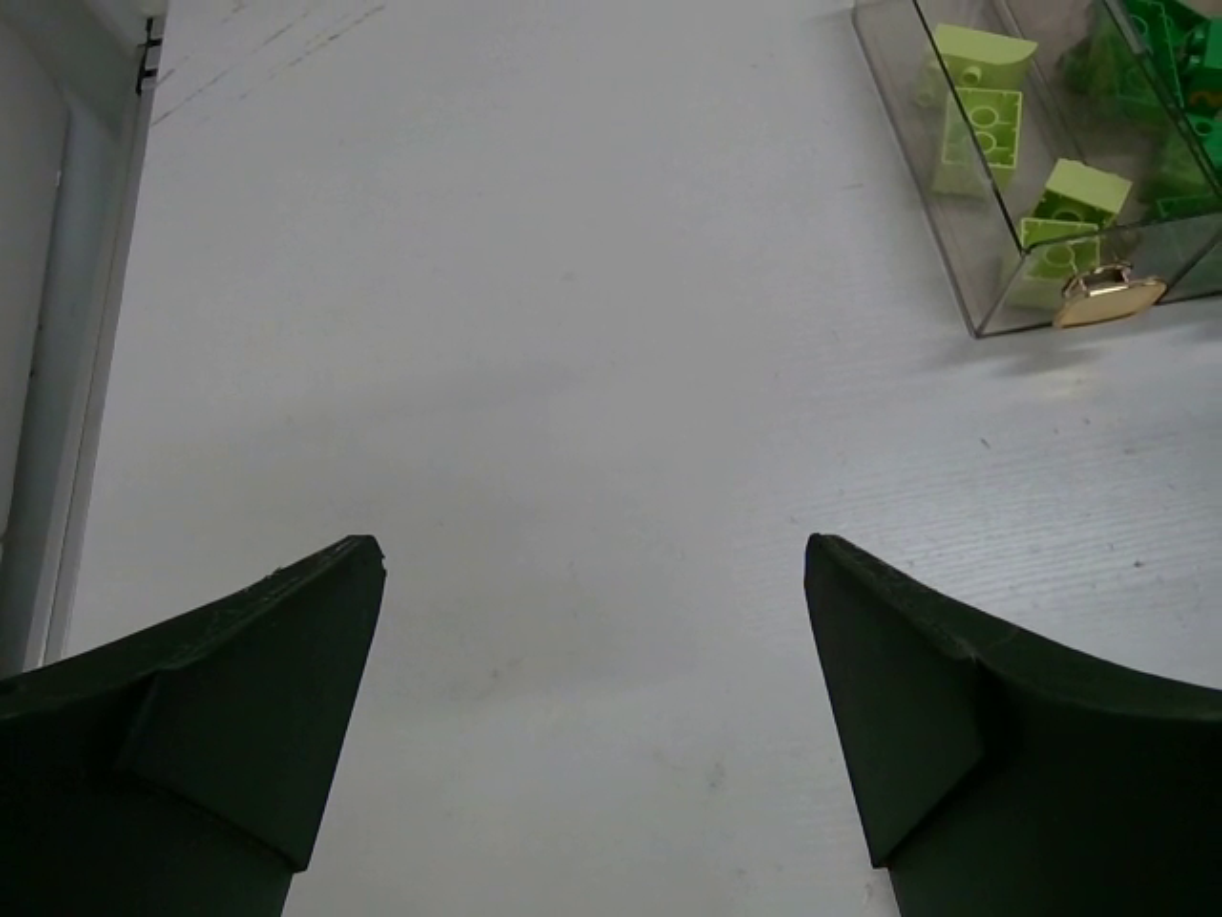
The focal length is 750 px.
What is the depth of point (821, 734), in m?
0.28
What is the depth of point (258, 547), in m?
0.34
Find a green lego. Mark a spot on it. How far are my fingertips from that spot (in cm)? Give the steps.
Where the fingertips would meet: at (587, 550), depth ≈ 14.9 cm
Green lego: at (1079, 191), depth ≈ 31.9 cm
Ahead = object depth - fingertip depth = 31.9 - 14.9 = 17.0 cm
Right of the fingertips ≈ 20.6 cm
Down from the fingertips ≈ -13.6 cm
Total distance = sqrt(ahead^2 + right^2 + down^2) = sqrt(17.0^2 + 20.6^2 + (-13.6)^2) = 30.0 cm
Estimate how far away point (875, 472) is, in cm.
31.8
